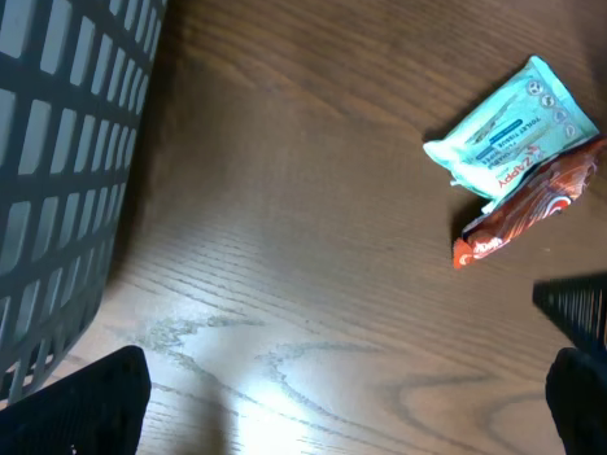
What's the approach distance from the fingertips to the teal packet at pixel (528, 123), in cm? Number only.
26.8
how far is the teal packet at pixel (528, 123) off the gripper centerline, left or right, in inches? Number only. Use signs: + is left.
-5.8
